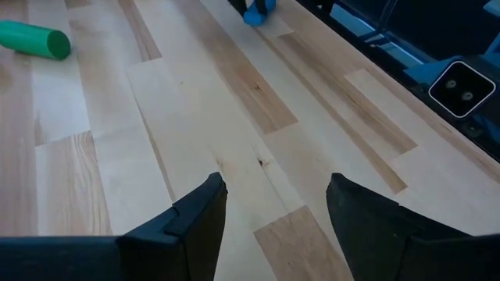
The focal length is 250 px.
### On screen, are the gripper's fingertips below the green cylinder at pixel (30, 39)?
Yes.

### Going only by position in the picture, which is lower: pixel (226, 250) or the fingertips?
Pixel (226, 250).

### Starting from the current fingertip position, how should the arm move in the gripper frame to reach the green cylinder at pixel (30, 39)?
Left 241 millimeters, up 68 millimeters, forward 183 millimeters.

